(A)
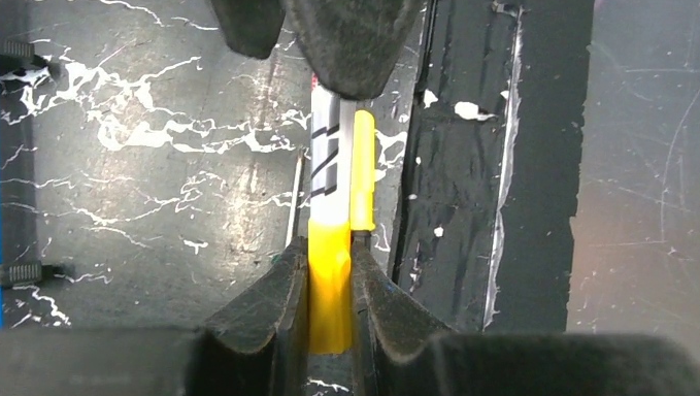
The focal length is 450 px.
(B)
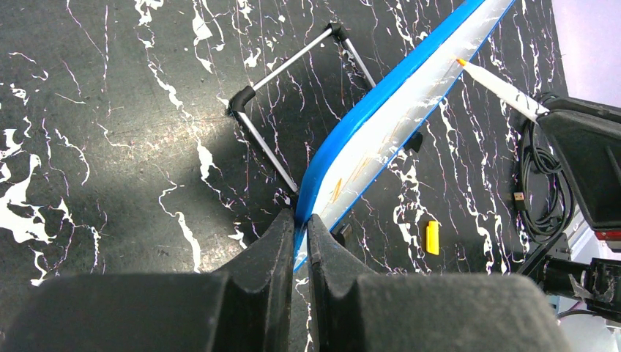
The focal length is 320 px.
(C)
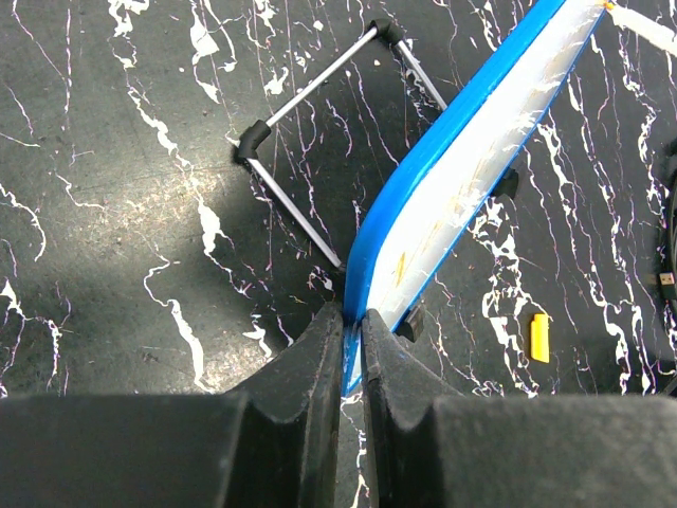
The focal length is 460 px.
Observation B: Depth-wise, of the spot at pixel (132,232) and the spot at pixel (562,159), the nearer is the spot at pixel (562,159).
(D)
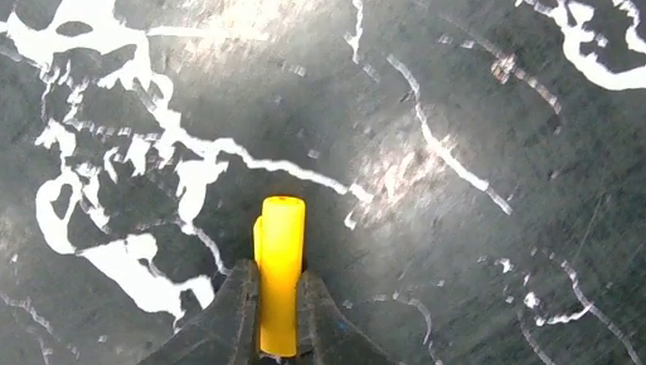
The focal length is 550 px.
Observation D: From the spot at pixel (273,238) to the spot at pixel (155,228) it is 1.4 inches.
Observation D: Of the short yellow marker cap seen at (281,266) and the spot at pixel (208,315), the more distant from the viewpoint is the short yellow marker cap seen at (281,266).
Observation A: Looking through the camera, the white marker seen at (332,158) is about 4.0 inches away.
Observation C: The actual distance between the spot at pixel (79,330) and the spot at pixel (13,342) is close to 1.1 inches.
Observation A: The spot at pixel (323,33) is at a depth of 2.9 inches.
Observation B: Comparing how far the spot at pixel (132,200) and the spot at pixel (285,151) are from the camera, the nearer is the spot at pixel (132,200).
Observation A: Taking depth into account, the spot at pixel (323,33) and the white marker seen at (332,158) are 1.4 inches apart.
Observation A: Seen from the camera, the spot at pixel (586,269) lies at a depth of 12.3 inches.
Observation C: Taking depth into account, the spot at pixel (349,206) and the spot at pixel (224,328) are 4.5 inches apart.
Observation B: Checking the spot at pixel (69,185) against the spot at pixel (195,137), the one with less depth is the spot at pixel (69,185).
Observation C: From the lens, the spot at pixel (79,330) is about 9.4 inches away.
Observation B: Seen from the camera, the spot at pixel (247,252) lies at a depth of 3.7 inches.
